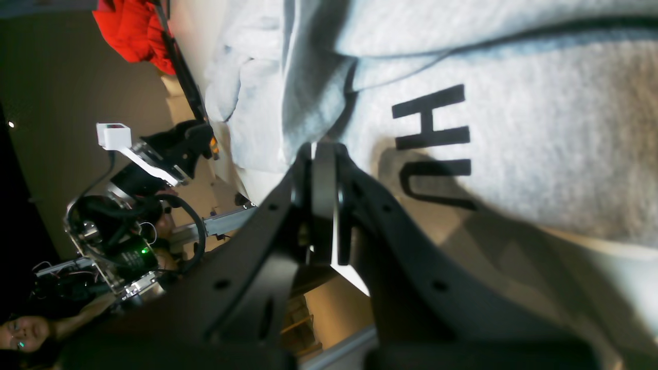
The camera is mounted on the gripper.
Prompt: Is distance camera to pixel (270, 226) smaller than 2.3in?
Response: No

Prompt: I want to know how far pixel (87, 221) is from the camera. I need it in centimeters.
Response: Roughly 39.0cm

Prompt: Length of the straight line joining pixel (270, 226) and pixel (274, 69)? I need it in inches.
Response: Roughly 8.0in

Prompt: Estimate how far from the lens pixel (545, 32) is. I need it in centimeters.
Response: Roughly 7.5cm

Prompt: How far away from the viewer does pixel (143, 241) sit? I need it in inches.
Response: Roughly 16.5in

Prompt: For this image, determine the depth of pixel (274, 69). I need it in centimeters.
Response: Roughly 24.3cm

